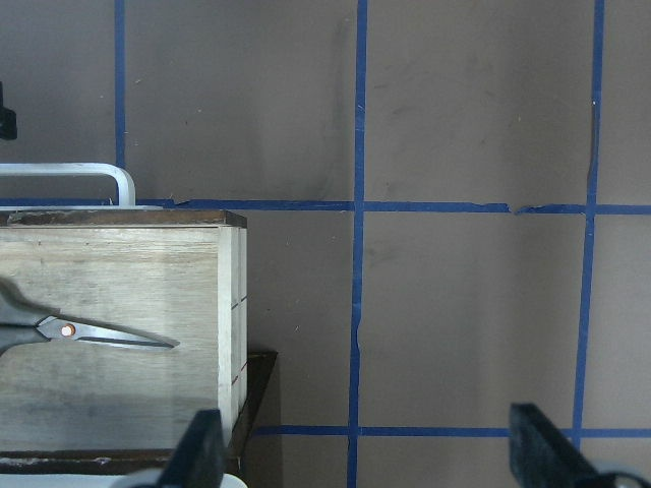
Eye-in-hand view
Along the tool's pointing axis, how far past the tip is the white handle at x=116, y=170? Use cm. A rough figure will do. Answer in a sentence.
The fingertips would come level with the white handle at x=116, y=170 after a forward move of 31 cm.
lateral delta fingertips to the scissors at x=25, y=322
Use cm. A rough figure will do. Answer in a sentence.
The left/right gap between the gripper fingers and the scissors at x=25, y=322 measures 25 cm left.
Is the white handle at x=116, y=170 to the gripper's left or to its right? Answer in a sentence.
The white handle at x=116, y=170 is positioned to the gripper's left.
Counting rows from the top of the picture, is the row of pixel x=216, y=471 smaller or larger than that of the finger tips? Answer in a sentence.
The row number is larger for pixel x=216, y=471.
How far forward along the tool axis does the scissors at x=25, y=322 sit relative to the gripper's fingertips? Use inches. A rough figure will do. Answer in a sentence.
Along the tool axis, the scissors at x=25, y=322 sits beyond the tool tip by 8 in.
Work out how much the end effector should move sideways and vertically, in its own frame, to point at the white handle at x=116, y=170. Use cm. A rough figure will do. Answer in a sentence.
To center the white handle at x=116, y=170 on the tool axis, the gripper moves 22 cm left and 10 cm up.
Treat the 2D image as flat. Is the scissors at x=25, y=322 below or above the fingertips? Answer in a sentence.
The scissors at x=25, y=322 appears above the fingertips in the 2D image.
